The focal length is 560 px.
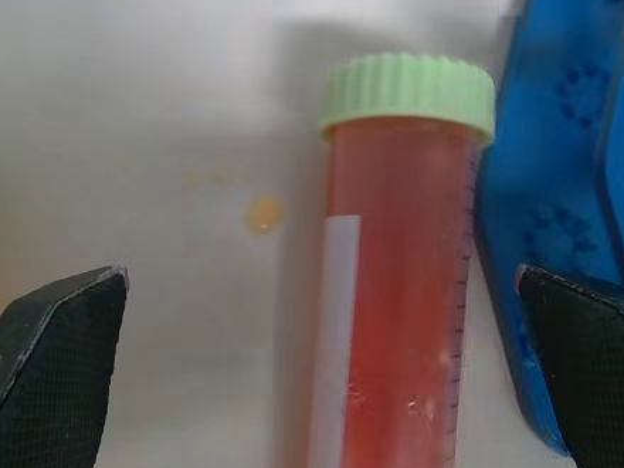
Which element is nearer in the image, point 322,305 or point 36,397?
point 36,397

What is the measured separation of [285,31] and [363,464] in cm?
9.7

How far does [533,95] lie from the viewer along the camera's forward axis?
0.440 feet

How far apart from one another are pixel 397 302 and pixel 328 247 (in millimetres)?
18

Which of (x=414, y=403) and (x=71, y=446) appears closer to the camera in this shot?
(x=71, y=446)

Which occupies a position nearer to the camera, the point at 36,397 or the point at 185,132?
the point at 36,397

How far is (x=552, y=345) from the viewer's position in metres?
0.091

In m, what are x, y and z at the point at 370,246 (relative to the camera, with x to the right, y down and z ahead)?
(0.011, 0.002, 0.110)

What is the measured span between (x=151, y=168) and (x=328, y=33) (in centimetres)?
5.3

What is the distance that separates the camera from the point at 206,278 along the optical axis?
0.124 meters

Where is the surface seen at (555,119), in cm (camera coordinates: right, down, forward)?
(5.6, -2.7, 13.4)

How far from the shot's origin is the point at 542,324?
95mm

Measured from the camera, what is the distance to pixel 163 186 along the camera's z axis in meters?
0.124

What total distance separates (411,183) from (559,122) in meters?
0.049

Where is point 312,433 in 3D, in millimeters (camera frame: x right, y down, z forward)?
(0, 41, 116)

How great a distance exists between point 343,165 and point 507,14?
0.071 m

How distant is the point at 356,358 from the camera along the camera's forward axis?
110 millimetres

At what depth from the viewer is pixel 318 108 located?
13.2cm

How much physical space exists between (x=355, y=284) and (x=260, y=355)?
3.1 centimetres

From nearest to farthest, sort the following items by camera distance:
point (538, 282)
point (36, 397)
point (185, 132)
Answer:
1. point (36, 397)
2. point (538, 282)
3. point (185, 132)

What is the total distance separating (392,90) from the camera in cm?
10.8

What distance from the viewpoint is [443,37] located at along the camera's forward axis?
143 mm

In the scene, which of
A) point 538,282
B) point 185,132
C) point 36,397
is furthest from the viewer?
point 185,132
